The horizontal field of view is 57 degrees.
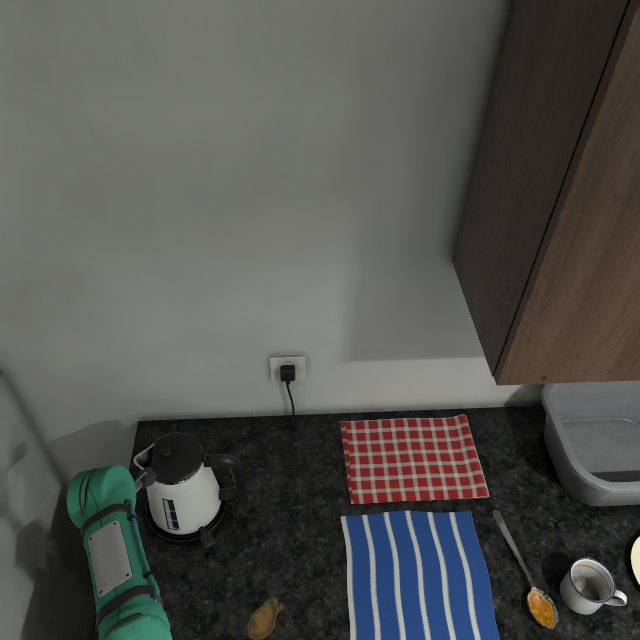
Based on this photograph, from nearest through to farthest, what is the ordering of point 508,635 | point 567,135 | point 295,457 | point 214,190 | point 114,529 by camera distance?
1. point 567,135
2. point 114,529
3. point 214,190
4. point 508,635
5. point 295,457

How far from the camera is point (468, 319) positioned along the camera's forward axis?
1331 millimetres

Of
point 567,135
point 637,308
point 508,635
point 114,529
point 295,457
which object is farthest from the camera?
point 295,457

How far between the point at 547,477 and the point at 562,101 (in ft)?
3.274

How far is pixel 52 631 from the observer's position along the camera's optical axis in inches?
62.90

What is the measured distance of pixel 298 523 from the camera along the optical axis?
1327mm

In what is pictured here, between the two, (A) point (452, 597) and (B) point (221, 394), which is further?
(B) point (221, 394)

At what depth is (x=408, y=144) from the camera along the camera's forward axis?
101.2cm

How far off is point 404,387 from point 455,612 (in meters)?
0.522

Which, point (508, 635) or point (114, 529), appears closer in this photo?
point (114, 529)

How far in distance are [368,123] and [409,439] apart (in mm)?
823

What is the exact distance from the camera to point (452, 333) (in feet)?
4.464

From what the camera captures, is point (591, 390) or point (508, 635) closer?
point (508, 635)

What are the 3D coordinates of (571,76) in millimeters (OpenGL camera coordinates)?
(295, 285, -686)

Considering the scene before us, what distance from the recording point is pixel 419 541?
130.2cm

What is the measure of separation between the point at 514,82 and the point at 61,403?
48.54 inches

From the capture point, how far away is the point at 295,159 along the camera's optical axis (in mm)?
1019

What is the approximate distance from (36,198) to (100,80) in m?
0.265

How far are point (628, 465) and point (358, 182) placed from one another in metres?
1.000

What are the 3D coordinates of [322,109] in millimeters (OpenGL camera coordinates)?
(4, 344, -958)

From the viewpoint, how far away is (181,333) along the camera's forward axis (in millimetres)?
1305

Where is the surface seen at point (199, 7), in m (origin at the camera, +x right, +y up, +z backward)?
(-0.173, 0.447, -0.839)

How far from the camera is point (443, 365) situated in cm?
144.1
